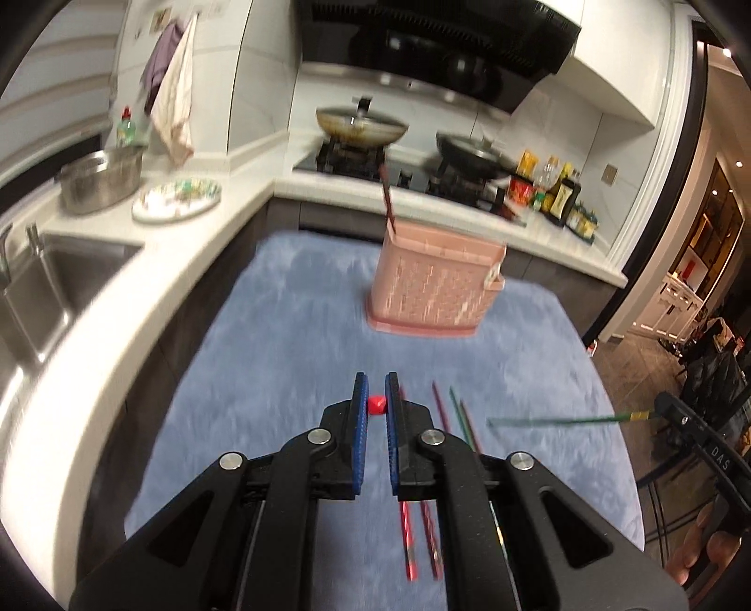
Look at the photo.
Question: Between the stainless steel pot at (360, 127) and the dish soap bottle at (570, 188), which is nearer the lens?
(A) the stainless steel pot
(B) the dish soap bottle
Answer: A

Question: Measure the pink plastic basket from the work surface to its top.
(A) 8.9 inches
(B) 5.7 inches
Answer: B

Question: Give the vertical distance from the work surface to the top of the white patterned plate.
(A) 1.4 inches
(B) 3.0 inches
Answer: B

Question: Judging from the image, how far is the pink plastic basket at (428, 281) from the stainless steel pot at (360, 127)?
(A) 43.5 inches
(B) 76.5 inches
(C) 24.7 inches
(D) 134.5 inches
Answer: C

